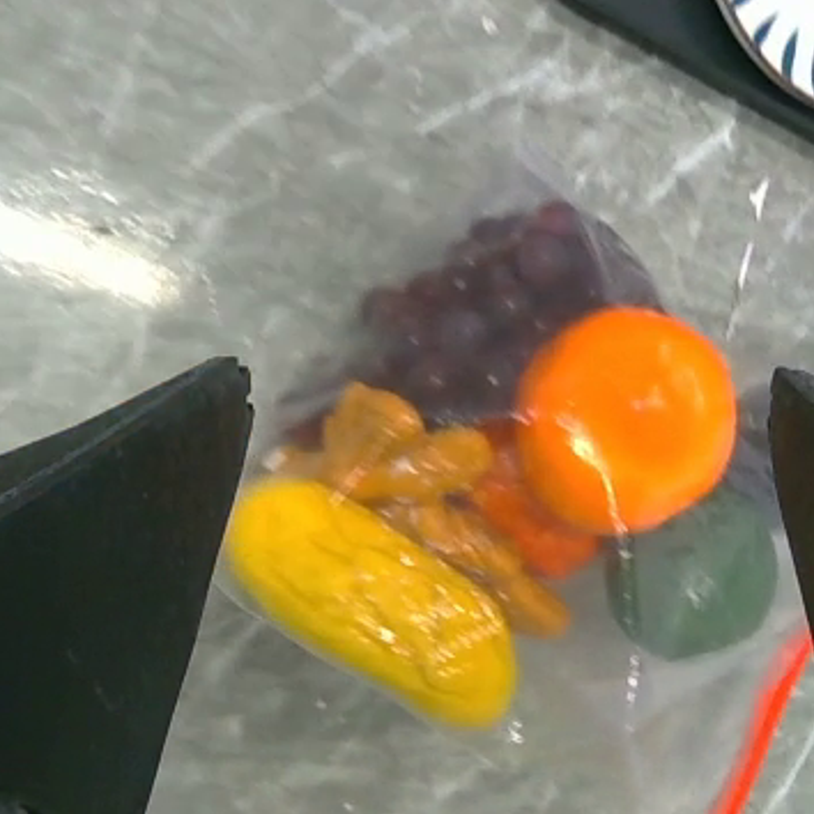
Input: How wide is the round orange from the gripper's point of view? (in inches)
Output: 3.1 inches
Input: Please report the distance between the lens and the food at <325, 569>. (in inches)
Output: 12.1 inches
Input: Please report the distance between the lens and the round orange. (in inches)
Output: 12.3 inches
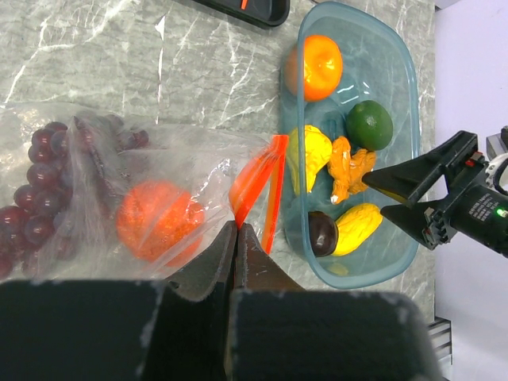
Input: Please report the distance between the lens and the round orange at <157, 213>. (in inches)
Output: 10.2 inches
